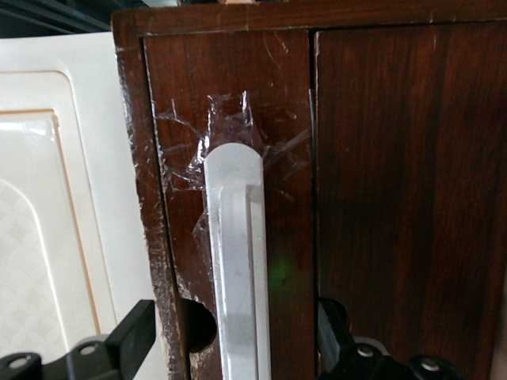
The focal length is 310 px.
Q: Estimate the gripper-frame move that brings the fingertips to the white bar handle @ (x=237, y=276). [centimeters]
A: Right: 0.3 centimeters / up: 1.8 centimeters / back: 1.8 centimeters.
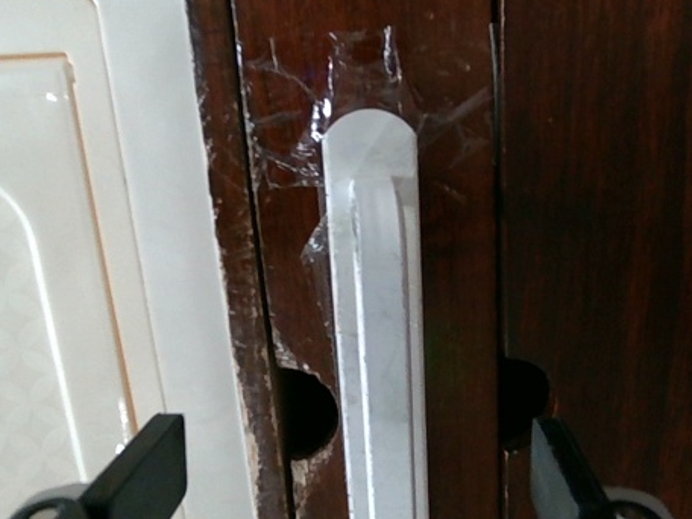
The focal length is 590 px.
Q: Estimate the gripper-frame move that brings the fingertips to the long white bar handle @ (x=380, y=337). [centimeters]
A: Right: 0.7 centimeters / up: 1.3 centimeters / forward: 1.2 centimeters.
